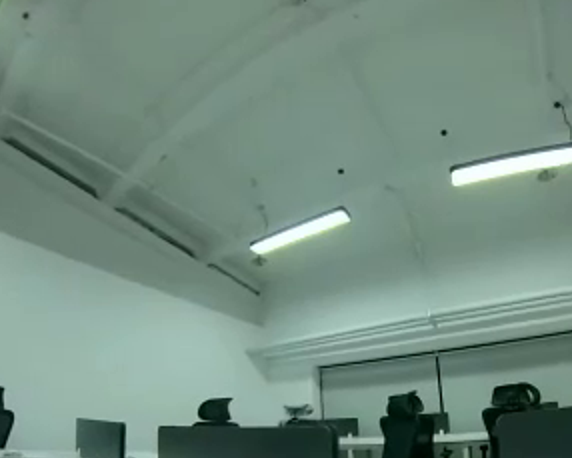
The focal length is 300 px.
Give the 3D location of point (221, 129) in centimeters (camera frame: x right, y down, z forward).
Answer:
(-60.9, -94.7, 299.4)

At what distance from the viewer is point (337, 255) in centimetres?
425.2

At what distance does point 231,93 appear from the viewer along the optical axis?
2.434m

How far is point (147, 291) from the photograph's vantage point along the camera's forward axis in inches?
133.54

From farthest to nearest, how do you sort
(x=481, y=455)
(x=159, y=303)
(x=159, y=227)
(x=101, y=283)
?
(x=159, y=227), (x=159, y=303), (x=101, y=283), (x=481, y=455)

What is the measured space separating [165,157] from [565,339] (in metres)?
4.880

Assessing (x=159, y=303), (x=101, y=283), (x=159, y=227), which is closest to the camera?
(x=101, y=283)

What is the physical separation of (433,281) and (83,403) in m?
3.971

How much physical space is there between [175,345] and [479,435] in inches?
140.23

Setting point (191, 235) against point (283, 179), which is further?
point (191, 235)

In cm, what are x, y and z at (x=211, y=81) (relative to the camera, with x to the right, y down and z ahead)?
(-61.1, -120.9, 254.0)

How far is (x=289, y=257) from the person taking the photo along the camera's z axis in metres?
4.404

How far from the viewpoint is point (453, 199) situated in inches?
125.14

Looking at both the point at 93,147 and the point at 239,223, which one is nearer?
the point at 93,147

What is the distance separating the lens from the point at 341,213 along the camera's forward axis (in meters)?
2.877

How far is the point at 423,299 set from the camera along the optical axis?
10.959 feet

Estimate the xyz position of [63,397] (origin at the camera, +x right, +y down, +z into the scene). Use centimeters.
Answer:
(-204.5, 126.5, 213.7)

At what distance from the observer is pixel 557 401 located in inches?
83.23

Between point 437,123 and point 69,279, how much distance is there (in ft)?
12.236

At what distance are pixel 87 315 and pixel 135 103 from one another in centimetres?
197.1

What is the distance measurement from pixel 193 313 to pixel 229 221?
1.255 m

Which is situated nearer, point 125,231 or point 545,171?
point 545,171

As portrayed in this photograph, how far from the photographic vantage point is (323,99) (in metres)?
2.680
